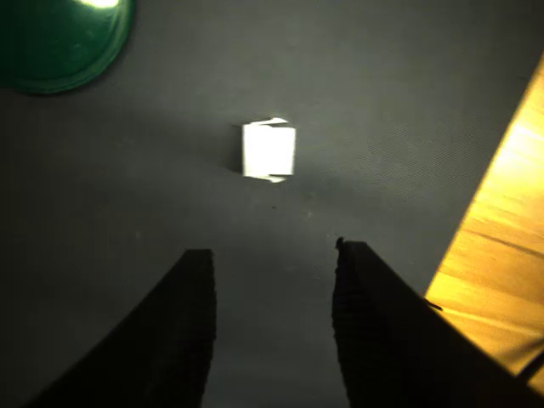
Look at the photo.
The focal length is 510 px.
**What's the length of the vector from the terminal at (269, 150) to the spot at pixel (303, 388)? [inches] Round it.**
~4 in

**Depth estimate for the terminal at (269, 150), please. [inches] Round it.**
~8 in

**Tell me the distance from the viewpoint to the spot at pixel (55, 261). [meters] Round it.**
~0.22 m

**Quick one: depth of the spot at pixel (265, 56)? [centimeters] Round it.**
~21 cm

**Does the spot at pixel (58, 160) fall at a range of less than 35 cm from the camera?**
Yes

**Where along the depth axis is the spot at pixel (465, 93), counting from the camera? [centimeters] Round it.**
~23 cm

